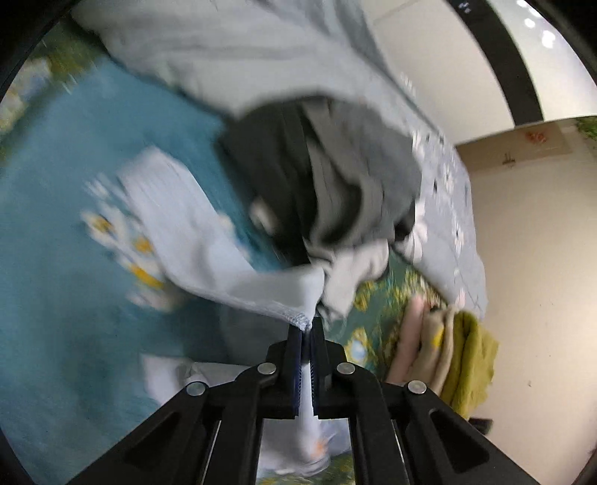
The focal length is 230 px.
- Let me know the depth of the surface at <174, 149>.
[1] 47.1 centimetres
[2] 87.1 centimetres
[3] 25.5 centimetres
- [3] 25.5 centimetres
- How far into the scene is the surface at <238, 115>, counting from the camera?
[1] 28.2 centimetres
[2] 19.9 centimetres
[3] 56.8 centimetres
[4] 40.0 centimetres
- [1] 28.2 centimetres
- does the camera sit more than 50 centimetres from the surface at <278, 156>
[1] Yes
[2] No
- [2] No
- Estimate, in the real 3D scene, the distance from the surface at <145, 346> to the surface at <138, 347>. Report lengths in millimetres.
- 8 millimetres
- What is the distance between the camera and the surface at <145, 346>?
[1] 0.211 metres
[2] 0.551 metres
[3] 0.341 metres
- [1] 0.211 metres
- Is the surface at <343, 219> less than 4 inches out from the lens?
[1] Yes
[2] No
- [2] No
